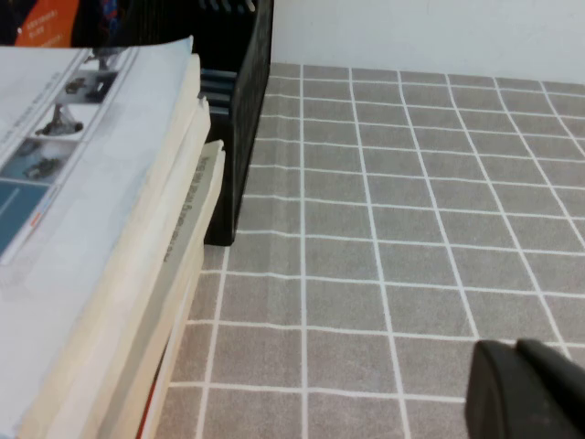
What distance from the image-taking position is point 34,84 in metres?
0.24

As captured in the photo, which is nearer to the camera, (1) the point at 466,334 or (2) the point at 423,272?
(1) the point at 466,334

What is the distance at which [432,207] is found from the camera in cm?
40.1

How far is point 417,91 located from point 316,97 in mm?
101

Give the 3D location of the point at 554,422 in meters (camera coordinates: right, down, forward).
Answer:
(0.039, 0.028, 0.083)

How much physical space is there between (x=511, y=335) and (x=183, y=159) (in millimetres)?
208

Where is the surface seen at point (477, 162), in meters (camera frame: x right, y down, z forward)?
(0.151, -0.056, 0.451)

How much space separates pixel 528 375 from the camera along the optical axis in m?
0.10

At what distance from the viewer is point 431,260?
1.172 ft

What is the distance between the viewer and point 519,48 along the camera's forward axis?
55.2 cm

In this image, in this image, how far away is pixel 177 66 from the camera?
0.811 feet

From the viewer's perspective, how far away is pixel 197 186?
0.25m

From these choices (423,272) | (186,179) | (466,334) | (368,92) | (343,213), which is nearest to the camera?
(186,179)

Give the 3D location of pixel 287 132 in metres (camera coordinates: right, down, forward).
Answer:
(-0.003, -0.083, 0.463)

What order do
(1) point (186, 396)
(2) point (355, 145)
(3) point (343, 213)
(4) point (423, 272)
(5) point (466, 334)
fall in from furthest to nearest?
(2) point (355, 145) → (3) point (343, 213) → (4) point (423, 272) → (5) point (466, 334) → (1) point (186, 396)

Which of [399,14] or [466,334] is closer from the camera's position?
[466,334]

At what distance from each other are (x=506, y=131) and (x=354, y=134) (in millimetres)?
139

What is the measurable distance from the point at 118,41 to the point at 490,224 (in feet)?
0.90

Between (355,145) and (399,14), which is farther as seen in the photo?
(399,14)

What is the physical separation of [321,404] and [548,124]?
1.213ft

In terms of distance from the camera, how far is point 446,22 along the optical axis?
536 mm

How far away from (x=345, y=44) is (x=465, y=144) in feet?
0.54

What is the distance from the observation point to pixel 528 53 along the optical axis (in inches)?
21.91
